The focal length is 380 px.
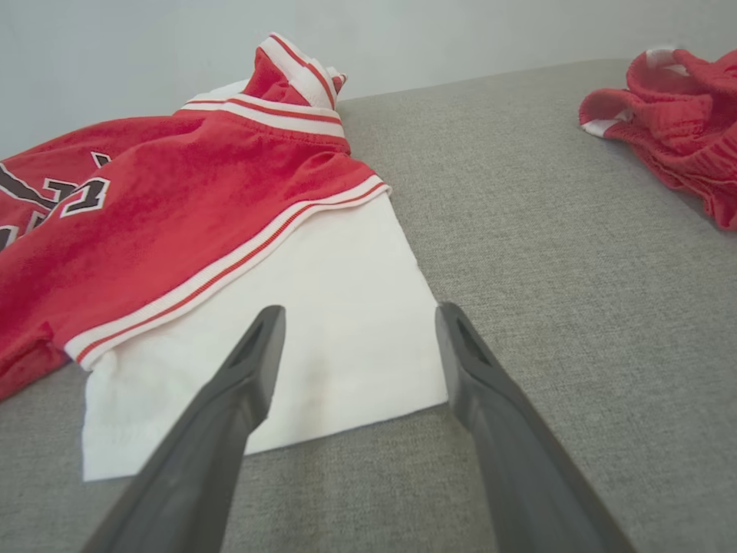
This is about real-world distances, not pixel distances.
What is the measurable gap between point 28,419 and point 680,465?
0.238 meters

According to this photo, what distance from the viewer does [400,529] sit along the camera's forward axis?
102mm

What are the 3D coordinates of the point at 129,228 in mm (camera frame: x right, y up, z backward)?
(-127, 25, -203)

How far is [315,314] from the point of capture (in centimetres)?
16.3

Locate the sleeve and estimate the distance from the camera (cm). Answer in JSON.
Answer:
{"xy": [312, 322], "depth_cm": 16.0}

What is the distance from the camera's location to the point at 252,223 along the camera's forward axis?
8.18 inches

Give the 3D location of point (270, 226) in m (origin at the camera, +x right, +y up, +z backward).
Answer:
(-0.052, 0.026, -0.204)

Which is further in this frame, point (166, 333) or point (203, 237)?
point (203, 237)

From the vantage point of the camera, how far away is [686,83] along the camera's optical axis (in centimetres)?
21.6

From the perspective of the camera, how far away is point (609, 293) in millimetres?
151

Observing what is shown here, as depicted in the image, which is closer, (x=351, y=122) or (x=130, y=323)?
(x=130, y=323)

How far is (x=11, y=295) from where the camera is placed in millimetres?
176

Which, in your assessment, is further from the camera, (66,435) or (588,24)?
(588,24)

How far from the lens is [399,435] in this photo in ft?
0.399

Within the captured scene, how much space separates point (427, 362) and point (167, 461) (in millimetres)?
95

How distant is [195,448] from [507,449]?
58 mm

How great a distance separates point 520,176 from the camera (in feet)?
0.718

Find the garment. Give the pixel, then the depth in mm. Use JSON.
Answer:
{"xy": [111, 230], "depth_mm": 199}

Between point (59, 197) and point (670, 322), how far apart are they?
0.340 metres
